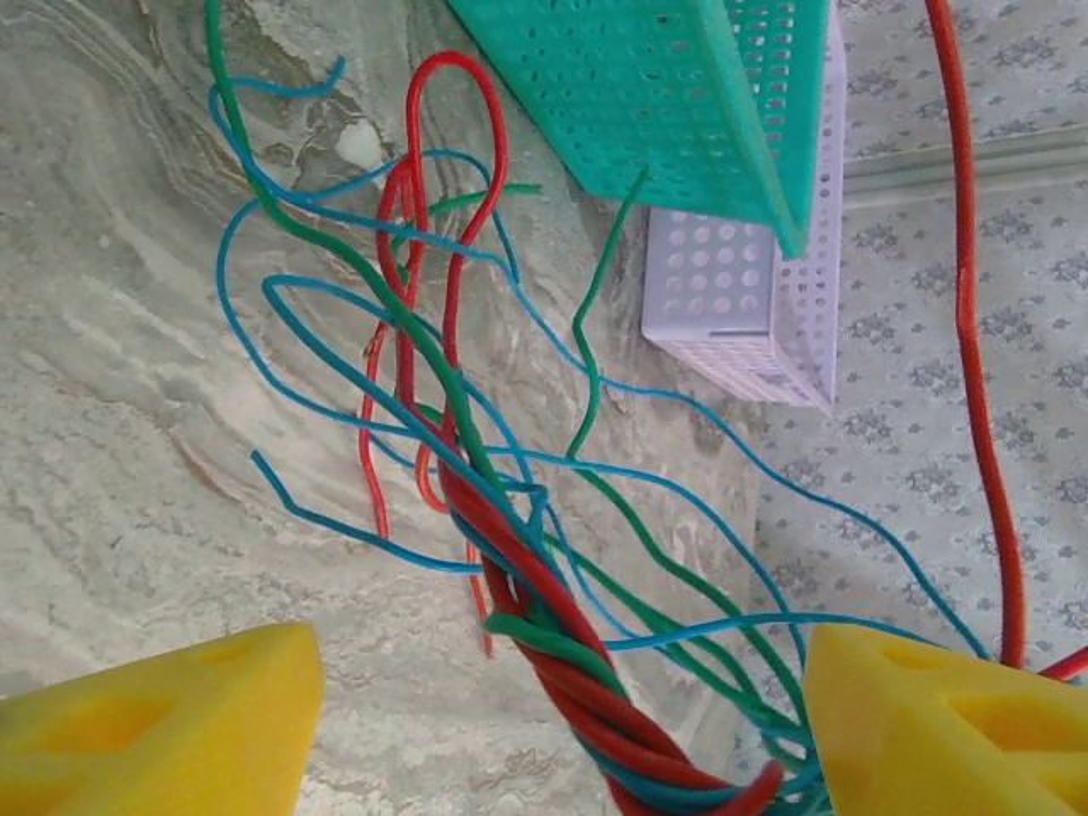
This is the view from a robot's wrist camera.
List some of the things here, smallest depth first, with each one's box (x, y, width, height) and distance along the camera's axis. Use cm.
- green plastic basket: [449, 0, 381, 257]; 21.1 cm
- red wire: [357, 323, 32, 214]; 21.4 cm
- white plastic basket: [643, 14, 204, 399]; 38.0 cm

